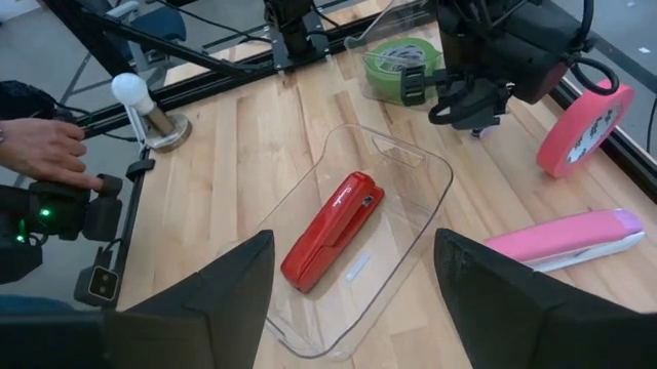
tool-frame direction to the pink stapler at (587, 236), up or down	down
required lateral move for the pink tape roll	right
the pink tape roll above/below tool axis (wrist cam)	0.2 cm up
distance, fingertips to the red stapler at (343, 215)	31.2 cm
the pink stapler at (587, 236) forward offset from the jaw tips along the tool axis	19.3 cm
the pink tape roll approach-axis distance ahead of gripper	25.9 cm
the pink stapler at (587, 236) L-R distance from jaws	24.9 cm right
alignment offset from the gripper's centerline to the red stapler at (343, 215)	1.2 cm right, then 12.6 cm down
